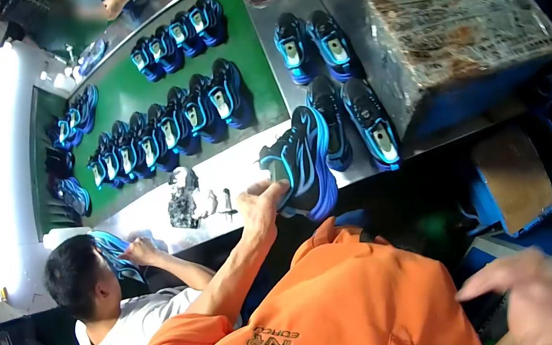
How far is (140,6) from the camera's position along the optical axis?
1.225 meters

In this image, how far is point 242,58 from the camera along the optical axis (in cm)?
96.1

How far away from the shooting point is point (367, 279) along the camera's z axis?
328 millimetres

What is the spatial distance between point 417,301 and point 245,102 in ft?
2.550

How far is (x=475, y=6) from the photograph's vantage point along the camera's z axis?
316 millimetres

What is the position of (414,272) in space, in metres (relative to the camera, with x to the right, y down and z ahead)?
(0.189, 0.135, 0.346)

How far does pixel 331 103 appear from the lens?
716 millimetres

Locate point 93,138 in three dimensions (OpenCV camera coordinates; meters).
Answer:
(-0.923, -0.192, 1.247)

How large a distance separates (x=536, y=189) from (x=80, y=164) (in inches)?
79.91

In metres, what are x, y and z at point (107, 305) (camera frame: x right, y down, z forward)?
(-0.486, 0.358, 0.655)

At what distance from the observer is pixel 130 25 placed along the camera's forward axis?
1241 mm

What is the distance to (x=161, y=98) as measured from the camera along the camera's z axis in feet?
3.375

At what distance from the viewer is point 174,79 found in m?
1.049

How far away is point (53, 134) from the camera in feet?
3.943
